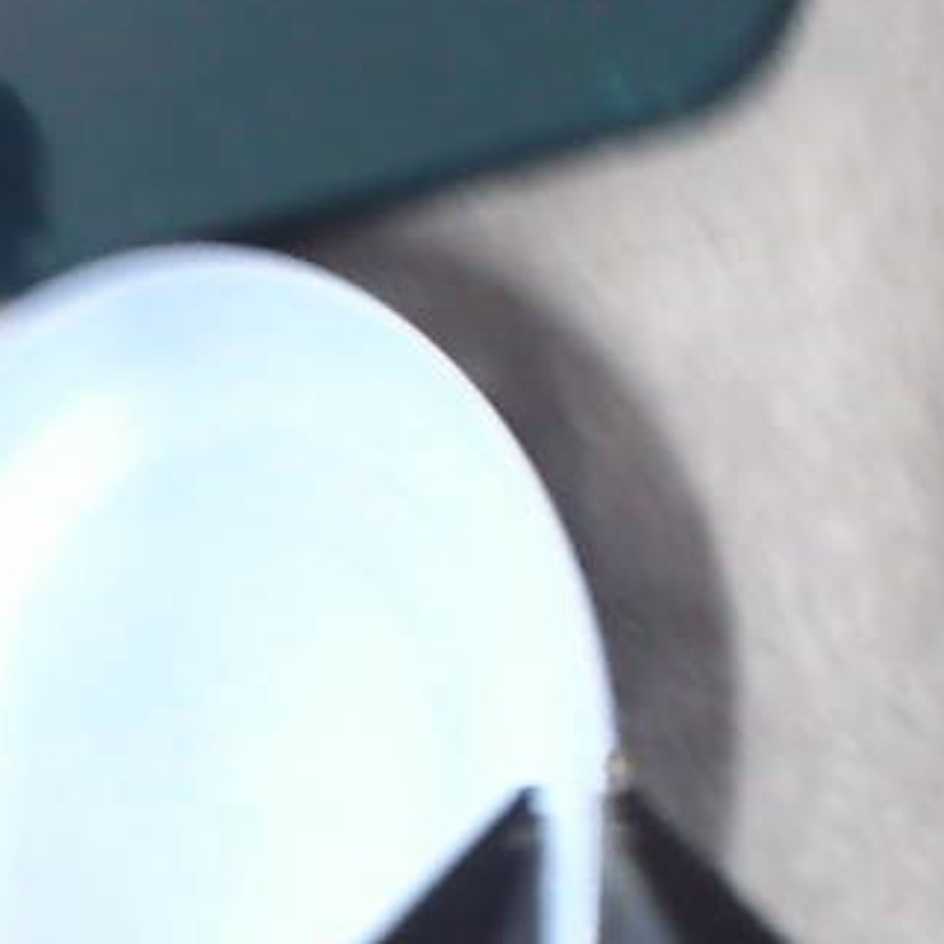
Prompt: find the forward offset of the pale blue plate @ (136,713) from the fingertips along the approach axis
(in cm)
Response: Roughly 12.4cm.

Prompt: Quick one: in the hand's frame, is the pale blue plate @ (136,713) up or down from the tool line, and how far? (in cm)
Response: 4.7cm down.

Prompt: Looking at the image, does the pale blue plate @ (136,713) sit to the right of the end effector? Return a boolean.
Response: False

